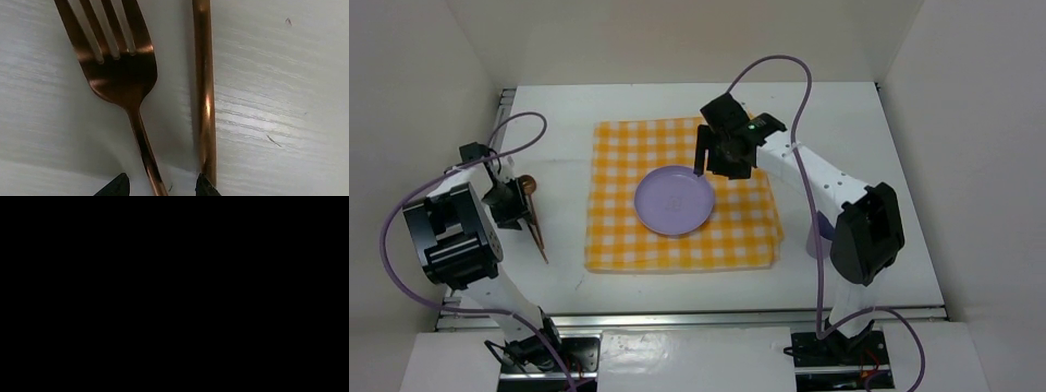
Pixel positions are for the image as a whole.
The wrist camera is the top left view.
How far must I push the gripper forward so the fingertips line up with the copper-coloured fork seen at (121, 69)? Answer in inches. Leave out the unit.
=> 0.4
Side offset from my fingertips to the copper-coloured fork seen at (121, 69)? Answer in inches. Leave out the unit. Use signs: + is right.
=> -0.5
